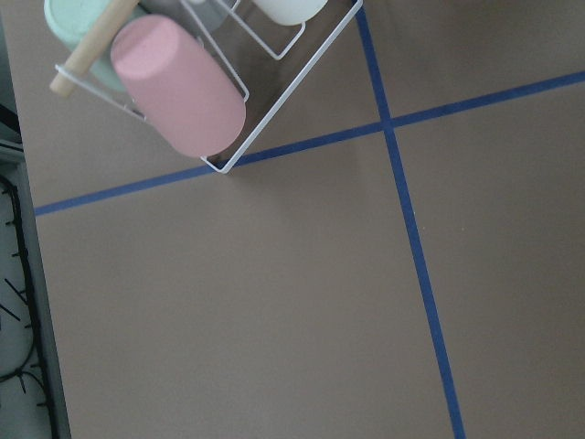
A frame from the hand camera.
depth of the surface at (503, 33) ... 0.399 meters
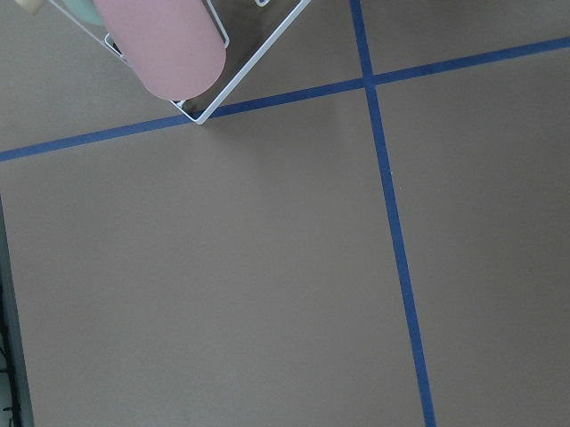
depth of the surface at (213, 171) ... 0.411 meters
